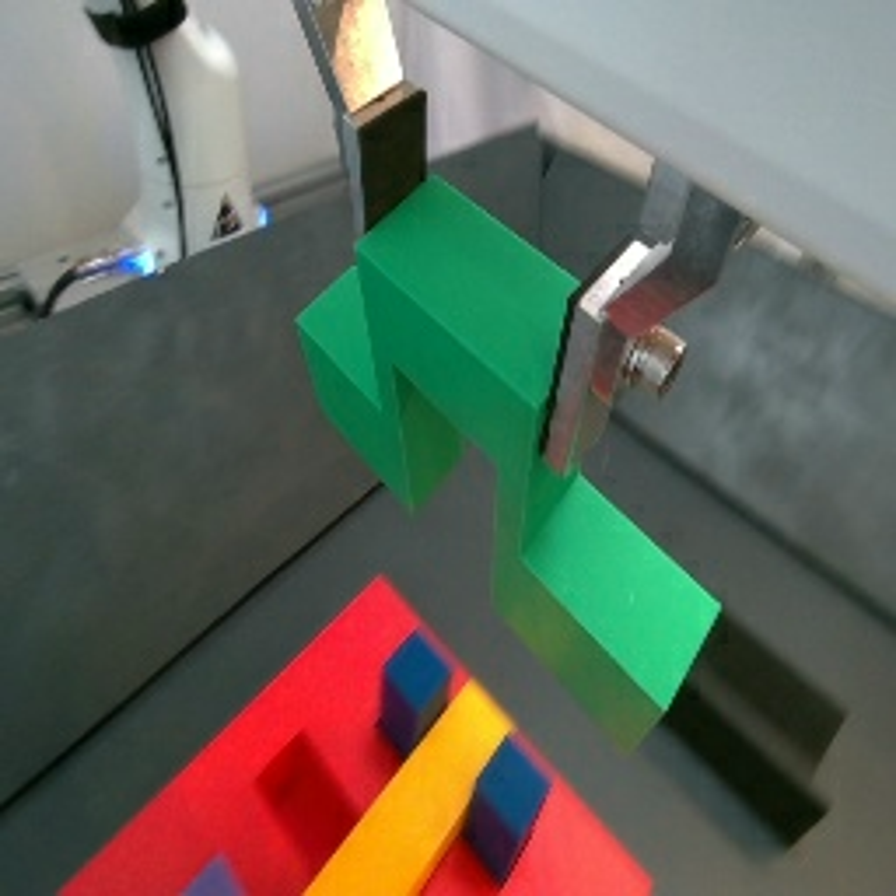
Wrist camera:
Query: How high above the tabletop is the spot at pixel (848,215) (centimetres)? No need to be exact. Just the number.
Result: 37
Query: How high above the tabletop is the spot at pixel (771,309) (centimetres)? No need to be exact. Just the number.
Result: 12
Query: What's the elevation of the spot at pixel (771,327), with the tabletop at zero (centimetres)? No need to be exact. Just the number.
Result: 11
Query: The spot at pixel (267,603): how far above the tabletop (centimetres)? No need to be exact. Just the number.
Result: 0
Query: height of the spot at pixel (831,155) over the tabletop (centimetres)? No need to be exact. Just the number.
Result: 37
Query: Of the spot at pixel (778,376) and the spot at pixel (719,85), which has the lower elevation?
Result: spot at pixel (778,376)
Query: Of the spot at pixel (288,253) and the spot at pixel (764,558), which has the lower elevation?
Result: spot at pixel (764,558)
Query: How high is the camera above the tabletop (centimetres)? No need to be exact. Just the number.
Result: 39
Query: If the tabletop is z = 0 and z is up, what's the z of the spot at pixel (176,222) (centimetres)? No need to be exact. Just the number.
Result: 12
